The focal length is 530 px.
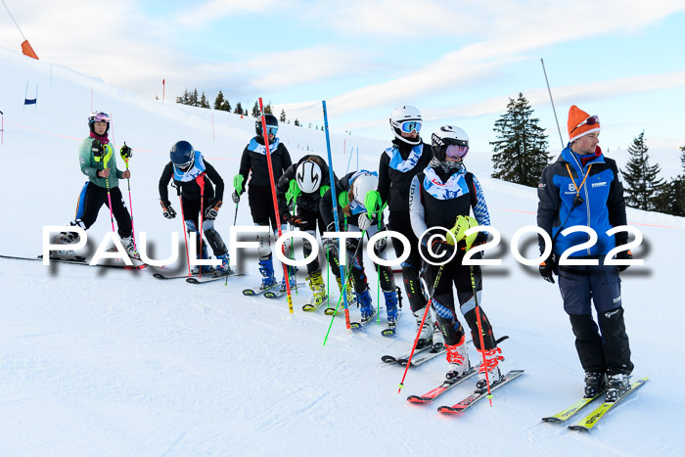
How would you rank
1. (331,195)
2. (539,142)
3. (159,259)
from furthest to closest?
(539,142), (159,259), (331,195)

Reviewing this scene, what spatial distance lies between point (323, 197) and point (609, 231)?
2872mm

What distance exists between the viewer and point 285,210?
21.1 feet

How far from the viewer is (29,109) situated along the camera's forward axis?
76.5 ft

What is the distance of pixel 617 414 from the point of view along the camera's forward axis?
3826mm

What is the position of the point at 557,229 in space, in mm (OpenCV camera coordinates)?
(1640, 7, 4074)

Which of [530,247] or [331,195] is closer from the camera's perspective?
[331,195]

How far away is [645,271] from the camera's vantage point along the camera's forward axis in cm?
952

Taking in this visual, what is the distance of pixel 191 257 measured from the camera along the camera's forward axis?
751cm

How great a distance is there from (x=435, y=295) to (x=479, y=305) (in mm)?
347

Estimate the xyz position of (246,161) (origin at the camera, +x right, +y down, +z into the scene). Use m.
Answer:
(-1.25, -0.86, 6.91)

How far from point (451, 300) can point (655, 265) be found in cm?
756

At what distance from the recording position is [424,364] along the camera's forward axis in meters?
4.78

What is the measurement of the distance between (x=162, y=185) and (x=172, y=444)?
15.3 ft

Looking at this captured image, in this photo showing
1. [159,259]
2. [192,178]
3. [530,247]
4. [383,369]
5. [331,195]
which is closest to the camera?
[383,369]

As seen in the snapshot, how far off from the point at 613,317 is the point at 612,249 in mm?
516

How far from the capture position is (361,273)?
5762 millimetres

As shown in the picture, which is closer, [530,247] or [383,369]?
[383,369]

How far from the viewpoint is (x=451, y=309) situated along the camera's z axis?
427cm

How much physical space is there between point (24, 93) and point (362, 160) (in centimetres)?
1789

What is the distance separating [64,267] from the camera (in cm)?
715

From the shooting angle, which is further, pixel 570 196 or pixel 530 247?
pixel 530 247

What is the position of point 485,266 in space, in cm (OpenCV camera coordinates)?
(262, 70, 976)
